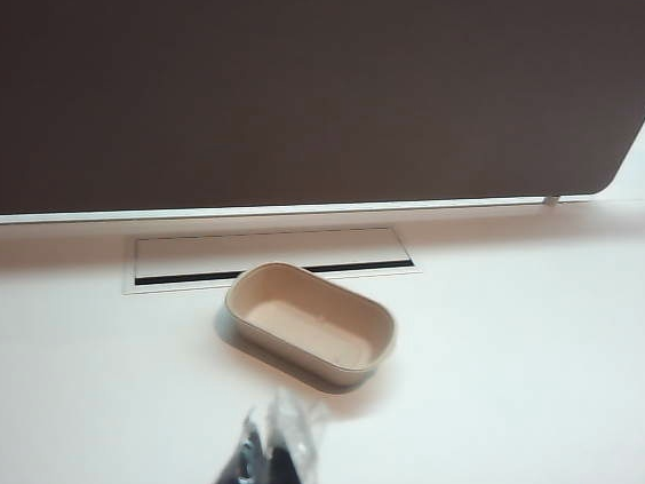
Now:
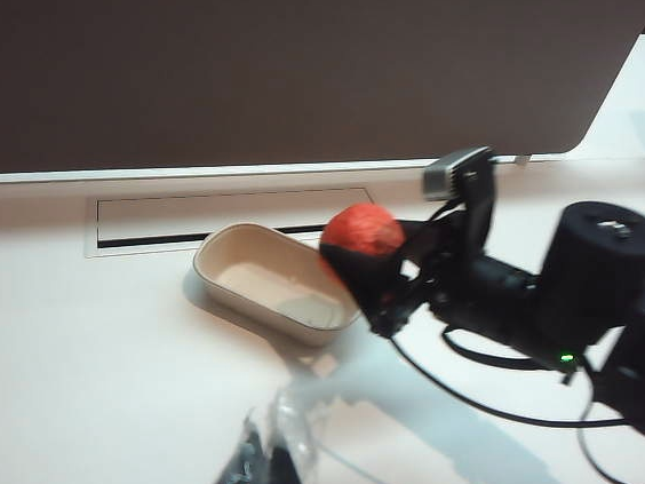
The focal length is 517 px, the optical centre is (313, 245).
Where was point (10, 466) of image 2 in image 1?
out of view
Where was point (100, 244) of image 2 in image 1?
[137, 281]
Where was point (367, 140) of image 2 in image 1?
[395, 181]
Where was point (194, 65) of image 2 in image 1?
[230, 113]
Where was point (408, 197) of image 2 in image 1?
[435, 236]
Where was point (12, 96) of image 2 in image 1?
[61, 142]
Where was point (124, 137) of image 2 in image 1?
[162, 180]
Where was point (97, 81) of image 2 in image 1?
[140, 128]
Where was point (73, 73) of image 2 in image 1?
[118, 121]
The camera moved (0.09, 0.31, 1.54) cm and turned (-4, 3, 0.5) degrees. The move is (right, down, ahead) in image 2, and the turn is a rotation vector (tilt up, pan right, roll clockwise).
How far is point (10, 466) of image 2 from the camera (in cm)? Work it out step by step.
Same point in image 1: out of view, so can't triangulate
Estimated depth ≈ 40.8 cm
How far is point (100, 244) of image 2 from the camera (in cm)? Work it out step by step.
Same point in image 1: (137, 281)
Lens distortion: small
Without the rotation = (137, 281) rotated by (4, -3, -0.5) degrees = (107, 247)
Disparity in x = 107 - 100 = 7 px, too small to triangulate
Estimated depth ≈ 61.2 cm
